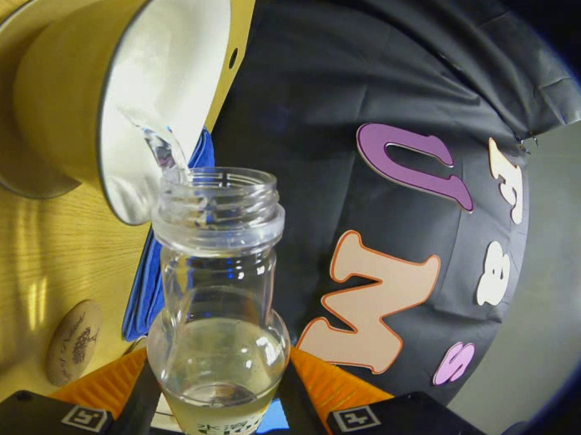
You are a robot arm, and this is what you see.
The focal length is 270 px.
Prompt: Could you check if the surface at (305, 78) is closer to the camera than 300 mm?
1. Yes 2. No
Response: 2

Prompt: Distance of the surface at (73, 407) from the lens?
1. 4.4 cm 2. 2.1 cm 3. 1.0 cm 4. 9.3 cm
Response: 1

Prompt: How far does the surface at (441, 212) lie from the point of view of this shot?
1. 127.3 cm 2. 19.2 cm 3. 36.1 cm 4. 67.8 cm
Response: 4

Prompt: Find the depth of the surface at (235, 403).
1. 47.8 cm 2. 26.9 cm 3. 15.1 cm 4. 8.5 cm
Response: 4

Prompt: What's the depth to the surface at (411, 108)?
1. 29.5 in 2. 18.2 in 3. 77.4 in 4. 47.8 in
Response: 1

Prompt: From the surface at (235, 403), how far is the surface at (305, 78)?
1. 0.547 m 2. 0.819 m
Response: 2

